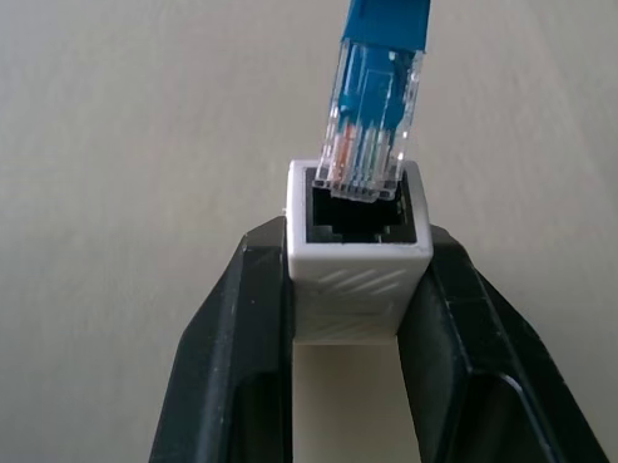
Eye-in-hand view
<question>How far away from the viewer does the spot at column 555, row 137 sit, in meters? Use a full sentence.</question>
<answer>The spot at column 555, row 137 has a depth from the camera of 0.156 meters.</answer>
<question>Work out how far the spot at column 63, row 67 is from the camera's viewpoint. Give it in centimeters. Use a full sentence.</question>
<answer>The spot at column 63, row 67 appears at a camera distance of 13.4 centimeters.</answer>
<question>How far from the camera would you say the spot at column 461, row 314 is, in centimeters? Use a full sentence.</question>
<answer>Looking through the camera, the spot at column 461, row 314 is about 6.6 centimeters away.</answer>
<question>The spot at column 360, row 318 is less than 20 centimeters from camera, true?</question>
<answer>yes</answer>
